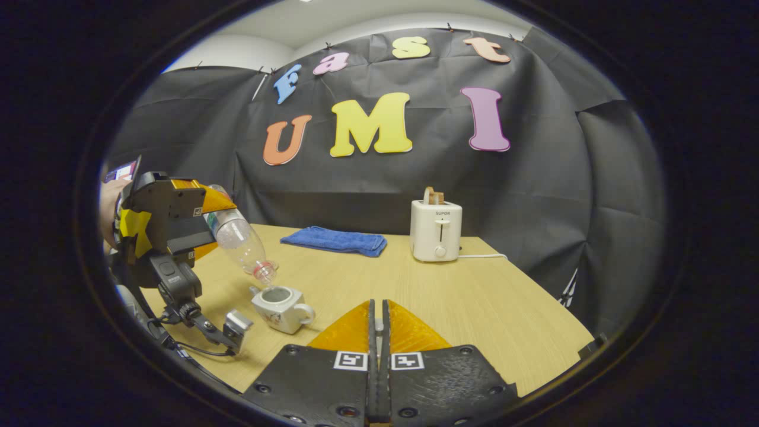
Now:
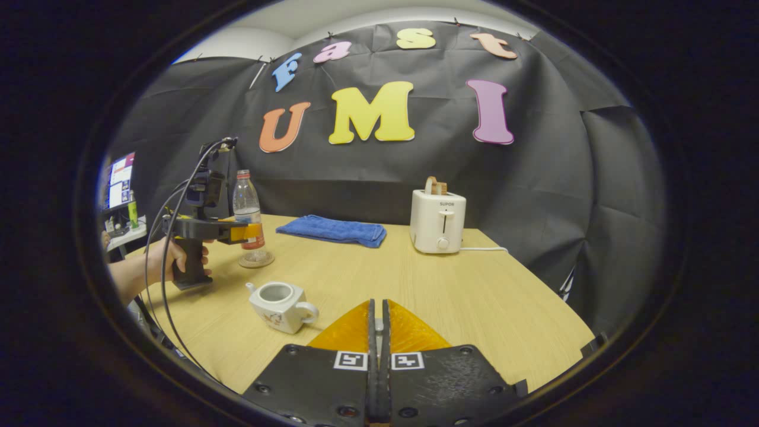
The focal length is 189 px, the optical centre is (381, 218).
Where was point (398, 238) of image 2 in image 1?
[398, 248]
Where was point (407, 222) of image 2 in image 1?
[406, 232]
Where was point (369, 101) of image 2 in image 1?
[367, 113]
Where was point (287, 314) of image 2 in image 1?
[286, 314]
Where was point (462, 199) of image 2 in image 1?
[458, 208]
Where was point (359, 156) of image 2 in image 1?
[359, 169]
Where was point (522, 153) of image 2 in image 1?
[519, 159]
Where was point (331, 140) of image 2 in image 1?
[332, 153]
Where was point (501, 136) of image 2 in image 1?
[498, 143]
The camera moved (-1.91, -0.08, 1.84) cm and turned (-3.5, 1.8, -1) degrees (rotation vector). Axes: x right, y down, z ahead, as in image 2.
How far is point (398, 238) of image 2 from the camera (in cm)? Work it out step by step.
Same point in image 1: (398, 248)
Lens distortion: small
With the camera's turn undone = (398, 248) rotated by (3.5, -1.8, 1) degrees = (391, 236)
Shift in x = 391 - 398 = -7 px, too small to triangulate
Estimated depth ~ 59.2 cm
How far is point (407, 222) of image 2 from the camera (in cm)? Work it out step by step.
Same point in image 1: (406, 232)
Lens distortion: small
With the camera's turn undone = (406, 232) rotated by (3.5, -1.8, 1) degrees = (400, 221)
Shift in x = 400 - 407 = -7 px, too small to triangulate
Estimated depth ~ 72.1 cm
